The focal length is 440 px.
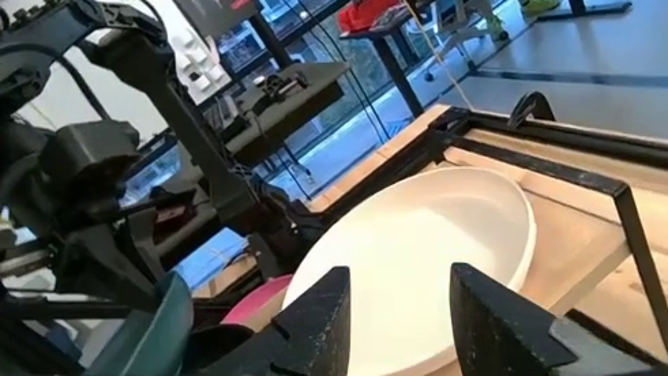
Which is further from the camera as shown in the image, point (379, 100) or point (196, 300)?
point (379, 100)

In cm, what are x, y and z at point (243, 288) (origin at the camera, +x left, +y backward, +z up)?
(14.6, -72.6, -16.4)

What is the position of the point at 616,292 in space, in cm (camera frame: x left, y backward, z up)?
(-24.5, -36.5, -9.0)

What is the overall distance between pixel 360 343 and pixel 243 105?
3.480 ft

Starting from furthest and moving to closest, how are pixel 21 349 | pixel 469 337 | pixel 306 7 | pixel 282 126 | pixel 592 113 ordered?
pixel 306 7
pixel 592 113
pixel 282 126
pixel 21 349
pixel 469 337

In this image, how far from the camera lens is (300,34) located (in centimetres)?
343.7

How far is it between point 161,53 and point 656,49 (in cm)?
252.4

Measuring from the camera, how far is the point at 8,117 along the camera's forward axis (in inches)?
14.14

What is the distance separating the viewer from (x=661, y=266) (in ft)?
1.179

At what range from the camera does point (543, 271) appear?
24.2 centimetres

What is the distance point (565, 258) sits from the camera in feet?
0.792

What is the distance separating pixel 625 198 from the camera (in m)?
0.216

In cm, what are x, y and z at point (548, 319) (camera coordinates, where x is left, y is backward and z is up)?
(-3.7, -7.2, -2.2)

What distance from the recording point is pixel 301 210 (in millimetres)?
781

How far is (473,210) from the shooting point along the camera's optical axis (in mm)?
308

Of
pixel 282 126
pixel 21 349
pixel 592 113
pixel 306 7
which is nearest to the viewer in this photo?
pixel 21 349

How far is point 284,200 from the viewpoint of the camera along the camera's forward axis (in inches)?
28.24

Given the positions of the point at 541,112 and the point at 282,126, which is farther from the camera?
the point at 282,126

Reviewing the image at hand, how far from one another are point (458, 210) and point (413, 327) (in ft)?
0.327

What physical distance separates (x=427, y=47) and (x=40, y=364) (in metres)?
3.409

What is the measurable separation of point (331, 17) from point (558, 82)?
173.8 cm

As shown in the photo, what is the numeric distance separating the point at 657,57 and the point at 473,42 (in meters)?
1.556

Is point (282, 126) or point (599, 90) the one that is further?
point (599, 90)
